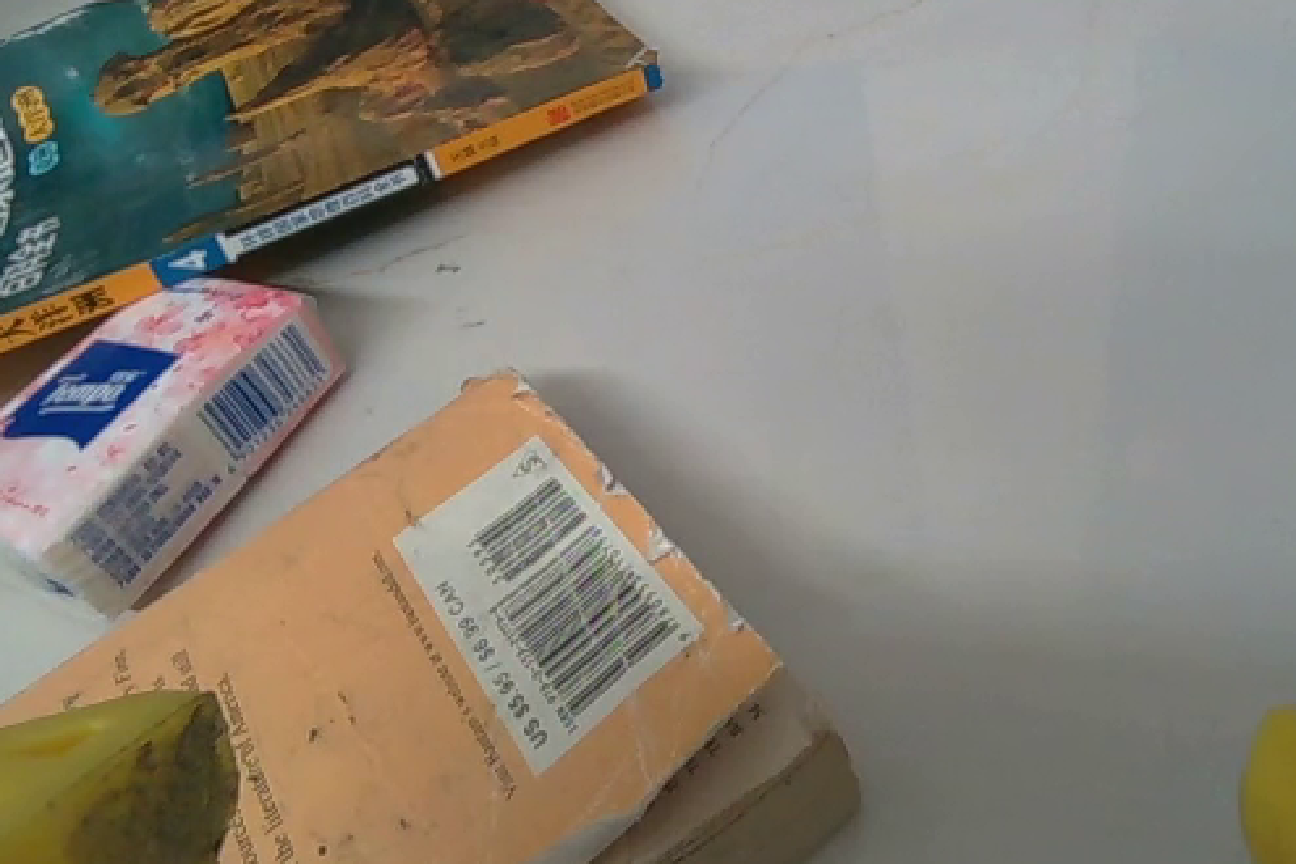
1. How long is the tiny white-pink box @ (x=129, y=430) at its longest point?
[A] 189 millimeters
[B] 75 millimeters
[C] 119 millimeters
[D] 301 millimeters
[B] 75 millimeters
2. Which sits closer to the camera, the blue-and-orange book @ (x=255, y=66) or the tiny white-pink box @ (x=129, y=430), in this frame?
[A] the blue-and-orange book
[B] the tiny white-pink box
[B] the tiny white-pink box
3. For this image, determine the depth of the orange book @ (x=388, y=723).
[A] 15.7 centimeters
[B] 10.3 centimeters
[A] 15.7 centimeters
